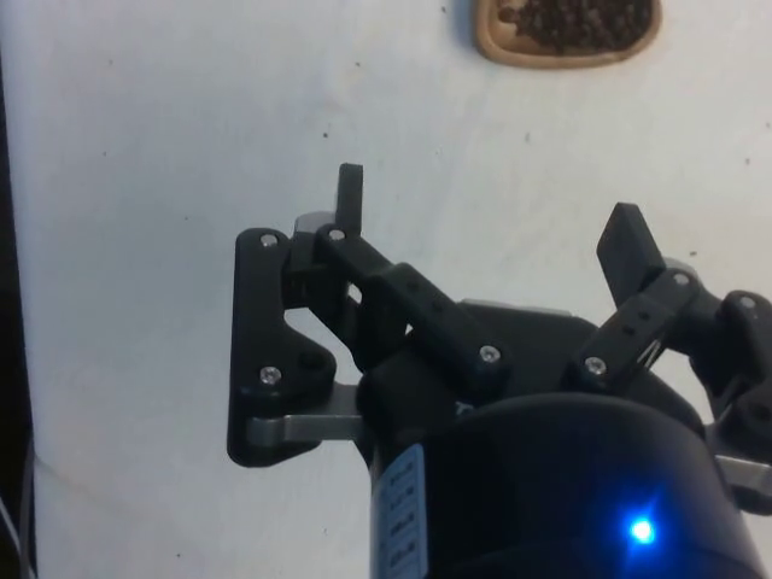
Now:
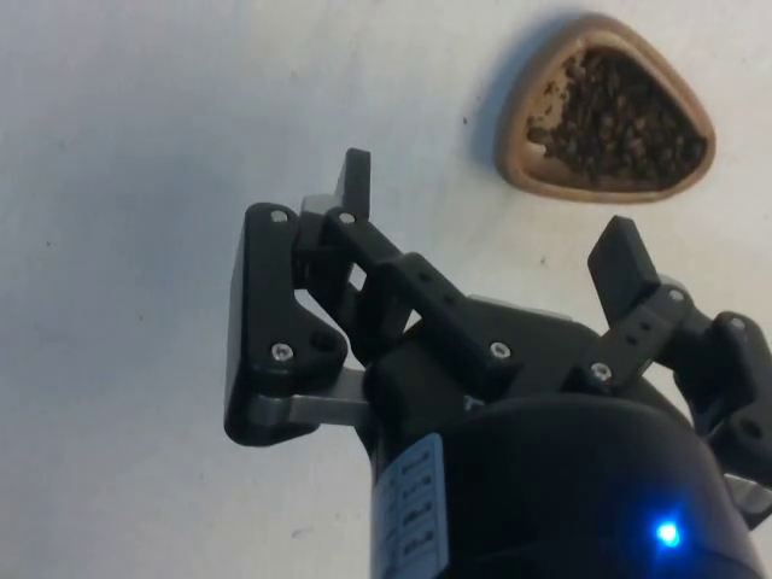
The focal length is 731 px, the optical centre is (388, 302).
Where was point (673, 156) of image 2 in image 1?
[626, 22]
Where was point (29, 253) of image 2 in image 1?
[91, 163]
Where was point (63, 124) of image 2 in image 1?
[111, 43]
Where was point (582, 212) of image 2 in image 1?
[555, 82]
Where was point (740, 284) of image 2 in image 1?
[706, 144]
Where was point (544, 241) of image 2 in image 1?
[526, 117]
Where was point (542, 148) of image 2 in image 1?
[513, 26]
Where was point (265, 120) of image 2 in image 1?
[276, 23]
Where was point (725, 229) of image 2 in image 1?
[686, 92]
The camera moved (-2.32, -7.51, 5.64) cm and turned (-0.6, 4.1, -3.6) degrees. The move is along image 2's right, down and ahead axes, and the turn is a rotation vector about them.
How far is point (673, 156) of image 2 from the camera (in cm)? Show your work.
Same point in image 1: (626, 22)
Lens distortion: small
With the camera's turn undone = (626, 22) rotated by (0.6, -4.1, 3.6) degrees = (587, 33)
Shift in y = 33 - 156 = -123 px
Pixels from centre = 33 - 302 = -269 px
Depth = (focal length * move down - pixels from centre * move ahead) / shift = (731 * (-7.51) - (-269) * 5.64) / (-123) = (-5489.81 - (-1517.16)) / (-123) = -3972.65 / (-123) = 32.3 cm
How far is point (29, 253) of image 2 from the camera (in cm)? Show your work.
Same point in image 1: (91, 163)
Lens distortion: small
With the camera's turn undone = (91, 163) rotated by (0.6, -4.1, 3.6) degrees = (37, 130)
Shift in y = 130 - 253 = -123 px
Pixels from centre = 130 - 302 = -172 px
Depth = (focal length * move down - pixels from centre * move ahead) / shift = (731 * (-7.51) - (-172) * 5.64) / (-123) = (-5489.81 - (-970.08)) / (-123) = -4519.73 / (-123) = 36.7 cm
